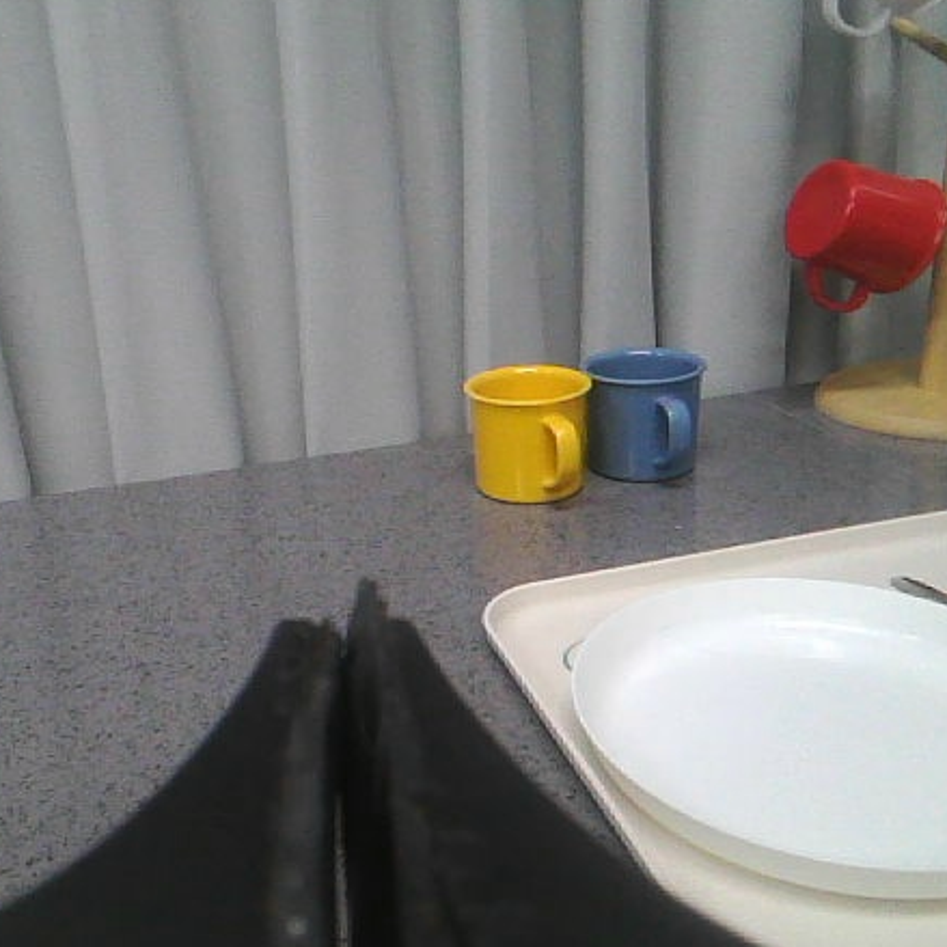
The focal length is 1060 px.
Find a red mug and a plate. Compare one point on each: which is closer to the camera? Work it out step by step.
Red mug: pixel (868, 223), depth: about 67.4 cm
Plate: pixel (833, 734), depth: about 41.2 cm
Compare the depths: 41.2 < 67.4
Answer: plate
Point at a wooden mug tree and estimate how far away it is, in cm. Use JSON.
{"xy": [939, 395], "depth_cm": 74.2}
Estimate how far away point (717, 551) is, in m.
0.543
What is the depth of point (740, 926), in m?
0.330
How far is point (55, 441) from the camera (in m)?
0.740
